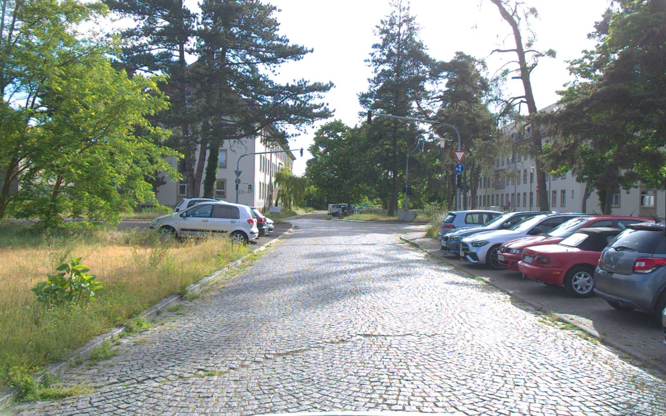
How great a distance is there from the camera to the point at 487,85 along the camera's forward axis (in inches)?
1467

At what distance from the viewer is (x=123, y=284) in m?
8.57

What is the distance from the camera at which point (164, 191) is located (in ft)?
224

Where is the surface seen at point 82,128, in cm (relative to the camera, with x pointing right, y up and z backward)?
(-789, 224, -1726)

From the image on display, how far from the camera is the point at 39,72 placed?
636 inches

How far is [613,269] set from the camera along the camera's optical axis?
334 inches

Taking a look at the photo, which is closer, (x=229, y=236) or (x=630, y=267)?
(x=630, y=267)

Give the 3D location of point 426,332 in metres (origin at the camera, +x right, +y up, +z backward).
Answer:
(1.08, -1.50, -6.90)

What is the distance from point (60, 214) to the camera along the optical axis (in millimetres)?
17919

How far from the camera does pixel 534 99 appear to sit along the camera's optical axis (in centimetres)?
3816

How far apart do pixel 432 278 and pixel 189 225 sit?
987 cm

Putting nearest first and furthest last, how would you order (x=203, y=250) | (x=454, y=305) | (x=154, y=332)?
(x=154, y=332)
(x=454, y=305)
(x=203, y=250)

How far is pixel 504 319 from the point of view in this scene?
819 cm

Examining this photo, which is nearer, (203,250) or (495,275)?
(495,275)

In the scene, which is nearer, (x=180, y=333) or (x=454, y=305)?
(x=180, y=333)

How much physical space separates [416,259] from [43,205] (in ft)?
37.1

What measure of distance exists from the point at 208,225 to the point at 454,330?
13581mm

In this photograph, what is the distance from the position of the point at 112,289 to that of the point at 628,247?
7593 mm

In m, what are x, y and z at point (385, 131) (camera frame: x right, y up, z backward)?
(5.36, 7.95, -63.95)

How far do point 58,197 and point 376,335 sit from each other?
47.6 ft

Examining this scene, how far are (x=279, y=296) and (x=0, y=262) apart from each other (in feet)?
22.8

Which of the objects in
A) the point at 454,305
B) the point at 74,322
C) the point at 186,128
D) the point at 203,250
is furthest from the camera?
the point at 186,128

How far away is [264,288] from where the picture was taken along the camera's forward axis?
10.6 metres
